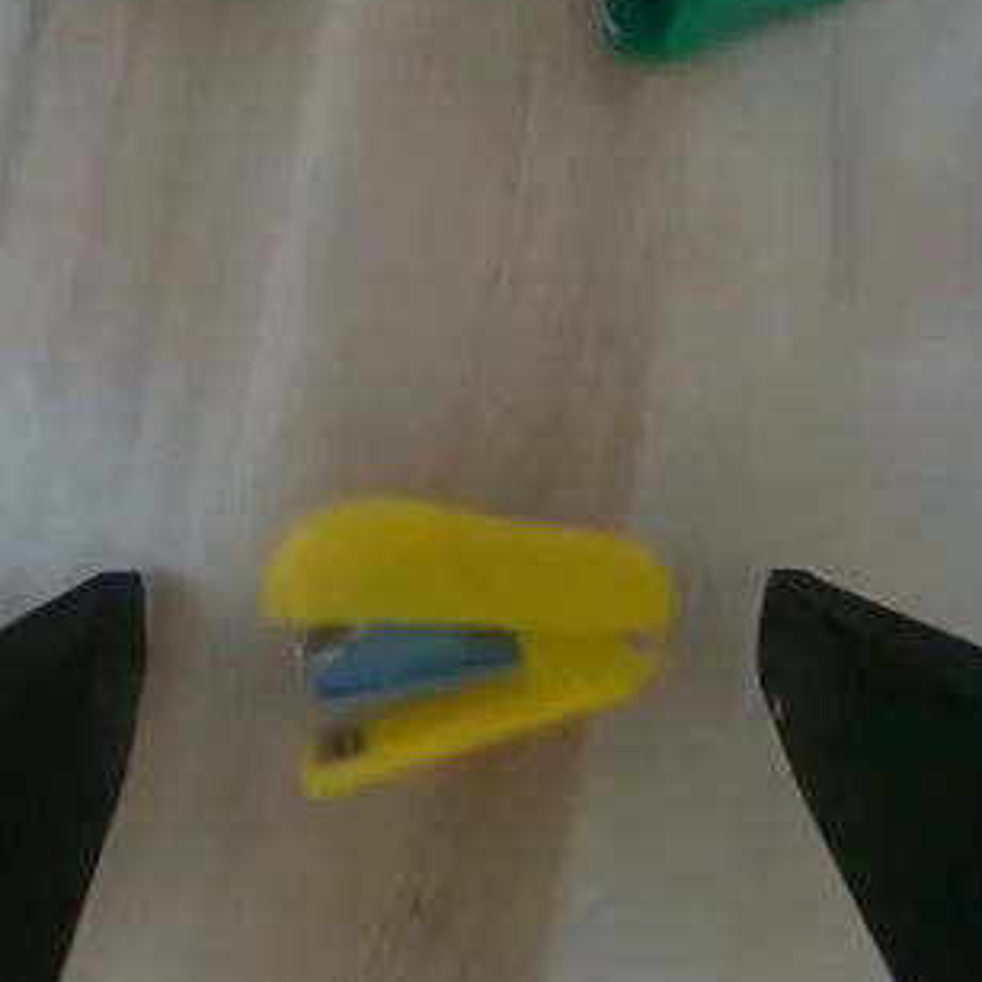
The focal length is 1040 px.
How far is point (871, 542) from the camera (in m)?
0.115
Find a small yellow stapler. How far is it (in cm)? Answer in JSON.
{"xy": [462, 644], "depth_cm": 9.9}
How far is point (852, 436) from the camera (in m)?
0.116
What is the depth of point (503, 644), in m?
0.099
